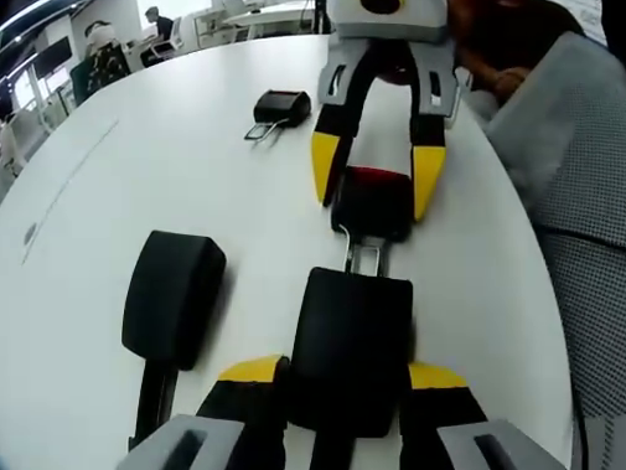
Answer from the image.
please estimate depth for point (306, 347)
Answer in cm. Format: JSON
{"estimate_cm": 9.6}
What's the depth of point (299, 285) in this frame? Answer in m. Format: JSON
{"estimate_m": 0.147}
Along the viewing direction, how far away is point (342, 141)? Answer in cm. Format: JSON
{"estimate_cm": 16.8}
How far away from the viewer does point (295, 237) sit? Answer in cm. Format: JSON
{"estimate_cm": 16.7}
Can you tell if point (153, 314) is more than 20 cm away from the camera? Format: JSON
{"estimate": false}
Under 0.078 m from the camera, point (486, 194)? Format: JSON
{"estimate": false}
